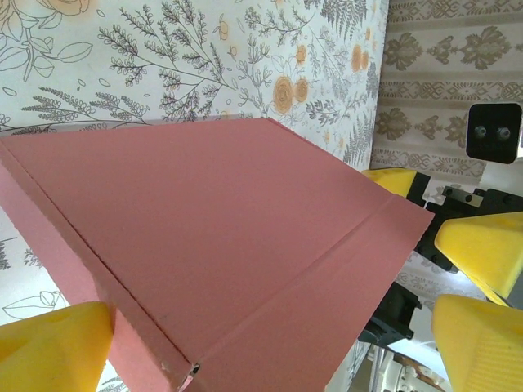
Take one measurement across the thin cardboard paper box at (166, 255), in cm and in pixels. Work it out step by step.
Actual span ≈ 16.5 cm
Endpoints: (37, 255), (408, 255)
Span in pixels = 408 - 37 = 371 px
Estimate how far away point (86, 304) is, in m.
0.09
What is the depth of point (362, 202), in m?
0.19
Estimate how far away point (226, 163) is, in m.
0.17
